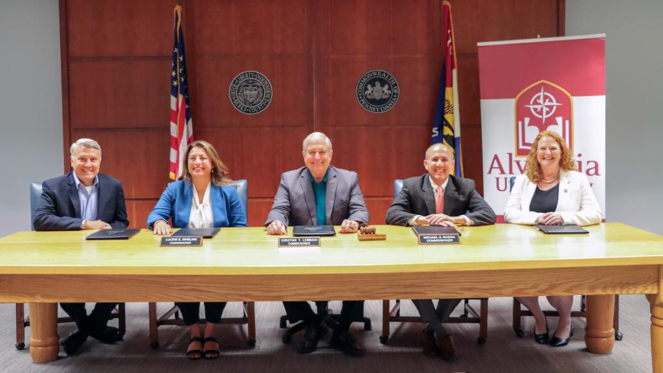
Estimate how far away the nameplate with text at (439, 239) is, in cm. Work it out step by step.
Endpoints: (418, 239), (460, 238)
Physical size ≈ 17.9 cm
Size in the image = sqrt((460 - 418)^2 + (239 - 238)^2) = 42 px
Focal length ≈ 460 px
Depth = focal length * physical size / size in the image = 460 * 17.9 / 42 = 196.0 cm
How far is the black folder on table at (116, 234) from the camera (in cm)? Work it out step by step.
Endpoints: (87, 236), (137, 233)
Physical size ≈ 24.2 cm
Size in the image = sqrt((137 - 87)^2 + (236 - 233)^2) = 50 px
Depth = focal length * physical size / size in the image = 460 * 24.2 / 50 = 222.6 cm
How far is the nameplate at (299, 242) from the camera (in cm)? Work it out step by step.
Endpoints: (278, 242), (320, 241)
Physical size ≈ 18.0 cm
Size in the image = sqrt((320 - 278)^2 + (242 - 241)^2) = 42 px
Depth = focal length * physical size / size in the image = 460 * 18.0 / 42 = 197.1 cm
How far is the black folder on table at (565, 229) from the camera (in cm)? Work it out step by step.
Endpoints: (537, 229), (585, 229)
Physical size ≈ 23.0 cm
Size in the image = 585 - 537 = 48 px
Depth = focal length * physical size / size in the image = 460 * 23.0 / 48 = 220.4 cm
